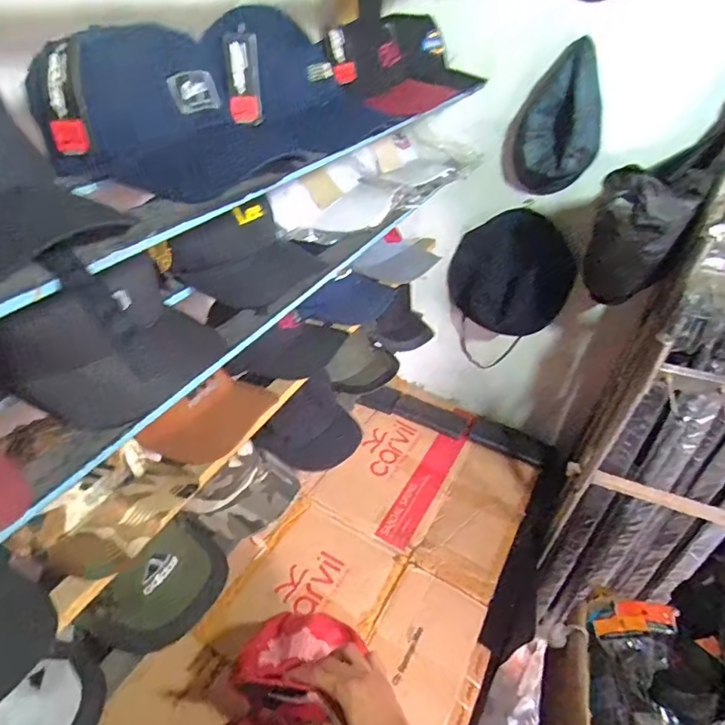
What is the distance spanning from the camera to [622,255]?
859mm

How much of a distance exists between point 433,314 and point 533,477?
461 millimetres

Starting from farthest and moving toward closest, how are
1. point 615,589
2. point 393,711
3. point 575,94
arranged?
point 615,589 > point 575,94 > point 393,711

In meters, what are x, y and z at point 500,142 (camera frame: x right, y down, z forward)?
(0.285, -0.454, 1.064)

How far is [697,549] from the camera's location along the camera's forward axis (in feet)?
3.32

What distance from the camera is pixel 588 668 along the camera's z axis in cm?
81.3

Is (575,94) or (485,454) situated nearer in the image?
(575,94)

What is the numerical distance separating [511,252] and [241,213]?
72.1 centimetres

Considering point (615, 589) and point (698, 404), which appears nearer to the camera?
point (698, 404)

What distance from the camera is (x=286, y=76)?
54.9 centimetres

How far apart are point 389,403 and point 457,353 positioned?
0.723ft

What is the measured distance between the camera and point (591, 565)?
1.16 m

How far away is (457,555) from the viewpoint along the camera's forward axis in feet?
3.39

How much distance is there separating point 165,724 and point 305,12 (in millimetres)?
1268

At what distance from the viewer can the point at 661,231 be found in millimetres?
786

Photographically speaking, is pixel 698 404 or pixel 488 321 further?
pixel 488 321

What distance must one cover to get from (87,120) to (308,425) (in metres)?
0.60

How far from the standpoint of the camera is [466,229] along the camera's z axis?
1.19 metres

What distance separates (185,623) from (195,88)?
24.63 inches

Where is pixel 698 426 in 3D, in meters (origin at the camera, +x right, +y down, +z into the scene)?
(0.526, 0.101, 0.810)

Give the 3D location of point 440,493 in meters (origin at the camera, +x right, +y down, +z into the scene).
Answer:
(0.177, 0.296, 1.173)

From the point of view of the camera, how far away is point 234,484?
0.78 meters

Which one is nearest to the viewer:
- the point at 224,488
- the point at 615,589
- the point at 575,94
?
the point at 224,488
